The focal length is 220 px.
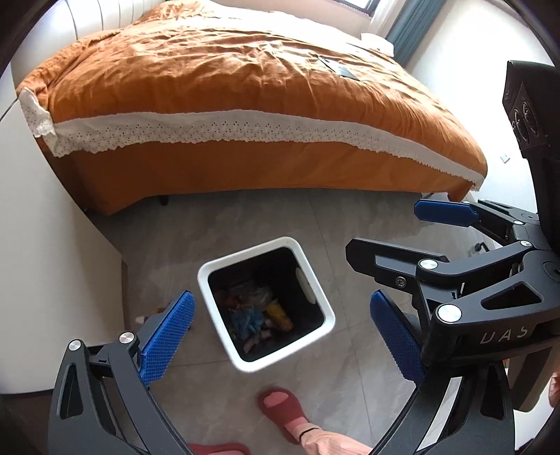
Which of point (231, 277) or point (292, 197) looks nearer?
point (231, 277)

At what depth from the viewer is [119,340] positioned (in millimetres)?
62

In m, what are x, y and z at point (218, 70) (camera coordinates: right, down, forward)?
(-0.121, -0.322, 0.321)

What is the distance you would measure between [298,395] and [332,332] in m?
0.24

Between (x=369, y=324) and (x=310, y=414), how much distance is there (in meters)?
0.39

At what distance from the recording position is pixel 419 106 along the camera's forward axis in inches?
20.90

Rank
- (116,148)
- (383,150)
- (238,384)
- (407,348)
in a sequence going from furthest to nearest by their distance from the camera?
(383,150) > (238,384) > (116,148) > (407,348)

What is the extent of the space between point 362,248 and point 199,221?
70.0 cm

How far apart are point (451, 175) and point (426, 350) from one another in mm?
1109

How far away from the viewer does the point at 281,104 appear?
396 mm

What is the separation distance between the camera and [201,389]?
1.581 ft

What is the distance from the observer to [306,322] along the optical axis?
0.47 meters

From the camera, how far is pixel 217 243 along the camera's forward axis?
2.307 ft

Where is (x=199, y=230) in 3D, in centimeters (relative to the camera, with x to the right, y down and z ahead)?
(-27.7, -1.3, 70.6)

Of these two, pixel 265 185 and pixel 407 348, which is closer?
pixel 407 348

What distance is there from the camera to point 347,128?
0.49 m

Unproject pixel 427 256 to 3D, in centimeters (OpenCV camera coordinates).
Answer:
(6.1, 0.9, 7.4)

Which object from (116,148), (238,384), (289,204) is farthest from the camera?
(289,204)

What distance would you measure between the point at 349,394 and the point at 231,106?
0.90 m

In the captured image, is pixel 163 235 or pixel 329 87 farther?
pixel 163 235

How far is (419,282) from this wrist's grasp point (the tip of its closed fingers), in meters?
0.08

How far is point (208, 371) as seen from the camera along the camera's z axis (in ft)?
1.69

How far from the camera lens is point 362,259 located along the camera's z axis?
10.2 cm

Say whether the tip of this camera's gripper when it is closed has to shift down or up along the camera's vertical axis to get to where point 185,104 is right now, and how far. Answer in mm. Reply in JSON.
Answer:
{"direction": "up", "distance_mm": 285}

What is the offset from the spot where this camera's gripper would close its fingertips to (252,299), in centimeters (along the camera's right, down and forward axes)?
(-7.9, 15.0, 46.0)

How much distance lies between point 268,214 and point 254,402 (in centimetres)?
65.8

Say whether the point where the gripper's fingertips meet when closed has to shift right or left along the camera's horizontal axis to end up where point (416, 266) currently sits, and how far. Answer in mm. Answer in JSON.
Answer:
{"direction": "right", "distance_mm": 52}
